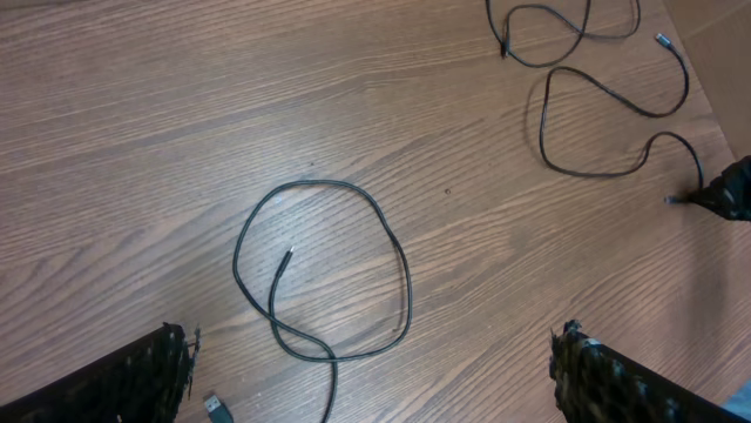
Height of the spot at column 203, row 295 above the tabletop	0.0 cm
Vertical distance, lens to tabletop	43.7 cm
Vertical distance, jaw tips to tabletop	34.3 cm
